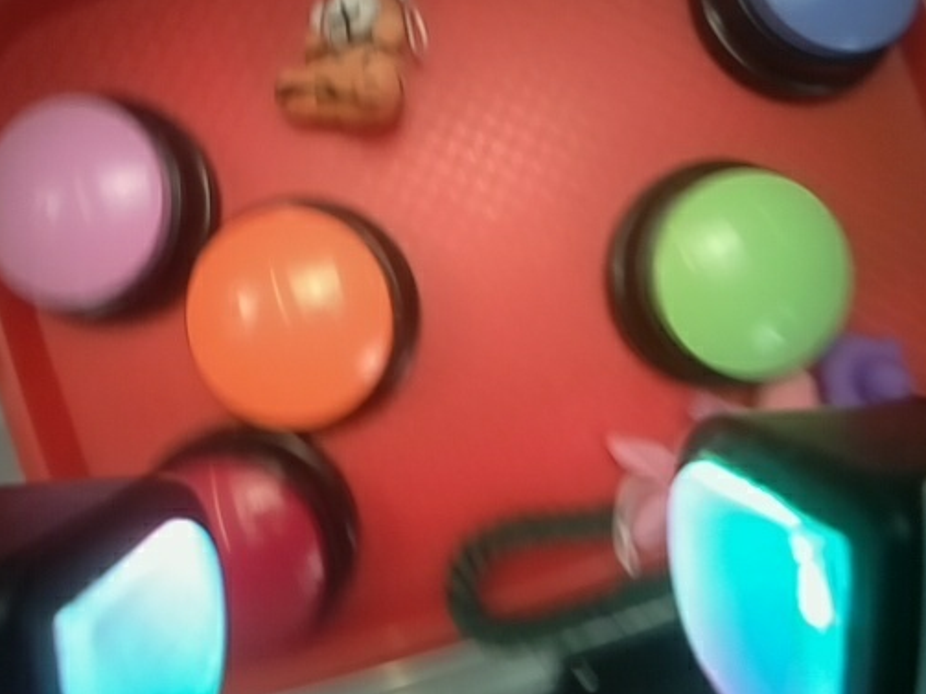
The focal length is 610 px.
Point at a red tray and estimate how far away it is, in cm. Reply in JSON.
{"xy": [566, 85], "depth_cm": 23.8}
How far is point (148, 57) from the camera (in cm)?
24.0
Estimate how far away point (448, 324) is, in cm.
23.6
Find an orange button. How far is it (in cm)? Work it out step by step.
Position in the image: (291, 323)
Opposite edges: (290, 205), (290, 427)
Size in the image = 427 - 205 = 222 px
Real size ~ 7.7 cm
Depth = focal length * real size / size in the image = 610 * 7.7 / 222 = 21.2 cm
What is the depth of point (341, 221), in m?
0.21
